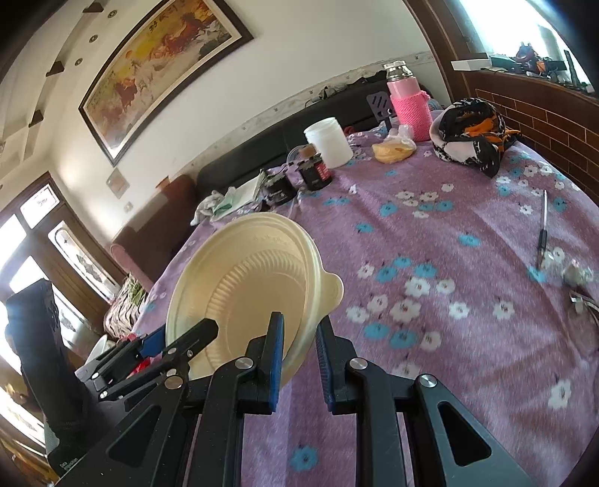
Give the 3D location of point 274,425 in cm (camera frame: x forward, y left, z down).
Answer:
(16.1, 1.8, 14.5)

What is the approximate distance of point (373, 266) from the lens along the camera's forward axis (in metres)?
0.24

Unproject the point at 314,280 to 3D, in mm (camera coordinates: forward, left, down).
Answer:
(121, -10, 11)

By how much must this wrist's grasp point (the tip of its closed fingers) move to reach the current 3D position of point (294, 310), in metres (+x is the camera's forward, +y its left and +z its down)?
(0.035, 0.002, 0.001)

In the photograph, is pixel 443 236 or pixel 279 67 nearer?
pixel 443 236

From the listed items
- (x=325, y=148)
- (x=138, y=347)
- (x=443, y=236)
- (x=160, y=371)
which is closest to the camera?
(x=160, y=371)

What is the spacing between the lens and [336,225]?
0.34m

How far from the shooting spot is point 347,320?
215 mm

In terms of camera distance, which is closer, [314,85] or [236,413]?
[236,413]

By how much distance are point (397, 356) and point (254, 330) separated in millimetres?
118

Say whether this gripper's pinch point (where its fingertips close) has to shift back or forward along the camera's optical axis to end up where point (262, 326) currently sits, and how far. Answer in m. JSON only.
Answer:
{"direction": "forward", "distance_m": 0.046}

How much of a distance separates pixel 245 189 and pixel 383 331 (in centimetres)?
67.8

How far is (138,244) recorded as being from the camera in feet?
4.13

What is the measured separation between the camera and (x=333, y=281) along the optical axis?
0.13 metres

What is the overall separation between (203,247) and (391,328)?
0.18 metres

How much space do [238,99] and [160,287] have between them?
1613mm

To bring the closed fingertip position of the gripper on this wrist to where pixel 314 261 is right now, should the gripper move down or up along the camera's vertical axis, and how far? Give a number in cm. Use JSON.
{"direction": "up", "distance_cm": 3.5}

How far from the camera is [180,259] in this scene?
0.59 metres

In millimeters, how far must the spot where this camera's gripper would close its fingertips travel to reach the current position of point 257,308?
63

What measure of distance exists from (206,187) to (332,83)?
1.28 m

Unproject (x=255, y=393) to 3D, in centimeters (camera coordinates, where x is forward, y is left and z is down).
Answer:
(6.7, 1.4, 4.5)

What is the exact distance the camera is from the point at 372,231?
0.28 m

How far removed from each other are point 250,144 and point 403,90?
140.4 centimetres

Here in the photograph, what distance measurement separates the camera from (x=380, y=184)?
34.9 centimetres

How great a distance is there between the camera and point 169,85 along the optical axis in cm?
129.3

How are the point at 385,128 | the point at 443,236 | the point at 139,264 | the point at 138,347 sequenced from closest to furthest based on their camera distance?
the point at 138,347
the point at 443,236
the point at 385,128
the point at 139,264
